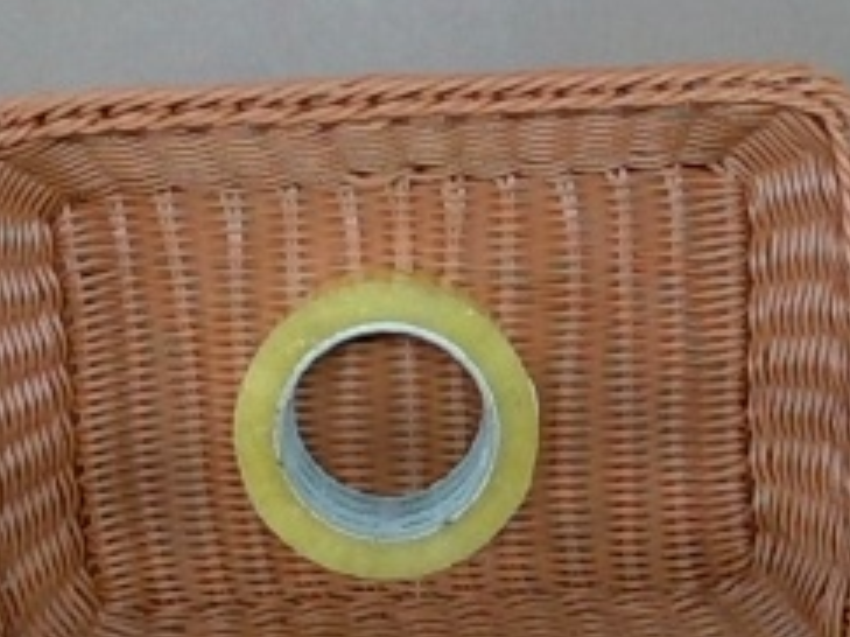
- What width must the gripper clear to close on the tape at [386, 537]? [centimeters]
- Approximately 11.3 cm.
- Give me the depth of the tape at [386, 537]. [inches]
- The tape at [386, 537] sits about 20.3 in away.
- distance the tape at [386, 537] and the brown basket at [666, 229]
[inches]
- It's about 6.5 in.
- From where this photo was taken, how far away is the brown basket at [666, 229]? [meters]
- About 0.542 m from the camera.
